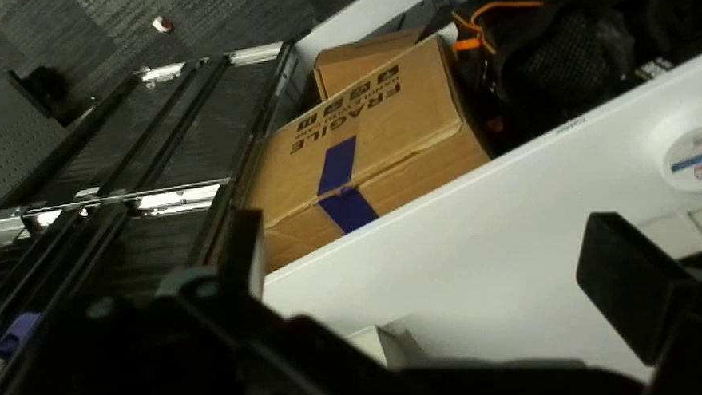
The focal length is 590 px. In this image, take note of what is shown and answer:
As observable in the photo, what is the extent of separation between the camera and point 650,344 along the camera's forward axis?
13.3cm

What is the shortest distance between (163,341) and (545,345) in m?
0.64

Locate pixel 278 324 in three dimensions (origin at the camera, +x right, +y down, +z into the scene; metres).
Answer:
(-0.012, 0.021, 0.096)

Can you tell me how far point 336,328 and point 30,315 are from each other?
363mm

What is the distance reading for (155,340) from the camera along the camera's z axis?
107 mm

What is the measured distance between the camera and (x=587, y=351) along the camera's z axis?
678 millimetres

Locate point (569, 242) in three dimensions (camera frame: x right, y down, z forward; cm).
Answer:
(22.2, 4.6, 61.2)

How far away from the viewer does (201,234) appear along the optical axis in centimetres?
74.1

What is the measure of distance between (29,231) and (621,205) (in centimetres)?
84.0

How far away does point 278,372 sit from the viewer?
86mm

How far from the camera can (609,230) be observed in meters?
0.15

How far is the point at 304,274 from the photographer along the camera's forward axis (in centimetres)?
65.1

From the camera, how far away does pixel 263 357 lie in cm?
8.8

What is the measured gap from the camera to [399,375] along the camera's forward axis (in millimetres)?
84

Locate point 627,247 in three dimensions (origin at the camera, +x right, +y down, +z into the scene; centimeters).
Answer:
(6.5, 1.2, 14.2)
